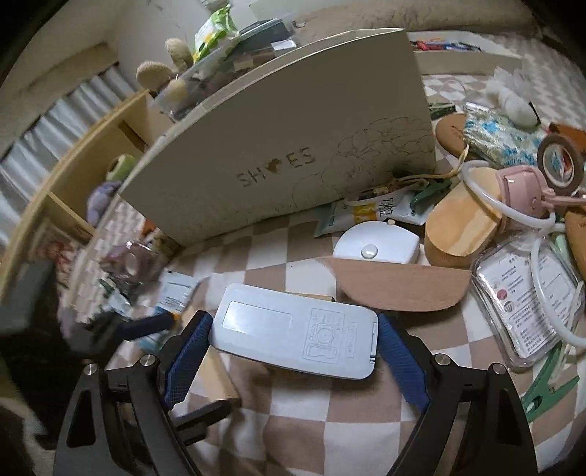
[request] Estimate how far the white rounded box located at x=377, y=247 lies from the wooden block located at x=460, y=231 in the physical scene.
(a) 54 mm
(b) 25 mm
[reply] (a)
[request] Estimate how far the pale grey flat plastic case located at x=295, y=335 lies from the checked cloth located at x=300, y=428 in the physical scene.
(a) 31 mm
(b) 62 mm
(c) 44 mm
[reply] (b)
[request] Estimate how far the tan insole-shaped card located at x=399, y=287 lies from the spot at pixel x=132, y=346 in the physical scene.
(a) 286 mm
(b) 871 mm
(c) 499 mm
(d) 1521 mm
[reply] (a)
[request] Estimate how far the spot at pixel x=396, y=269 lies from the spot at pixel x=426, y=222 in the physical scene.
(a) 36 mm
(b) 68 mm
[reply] (a)
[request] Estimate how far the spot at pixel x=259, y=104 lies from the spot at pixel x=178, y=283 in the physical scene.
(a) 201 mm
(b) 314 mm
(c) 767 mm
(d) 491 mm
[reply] (a)
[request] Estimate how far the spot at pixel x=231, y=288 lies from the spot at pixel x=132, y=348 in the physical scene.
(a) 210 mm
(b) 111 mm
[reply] (a)
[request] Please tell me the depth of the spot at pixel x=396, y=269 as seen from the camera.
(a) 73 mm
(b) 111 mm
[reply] (b)
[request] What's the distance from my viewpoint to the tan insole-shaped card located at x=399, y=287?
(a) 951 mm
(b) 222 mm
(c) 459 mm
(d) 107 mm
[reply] (d)
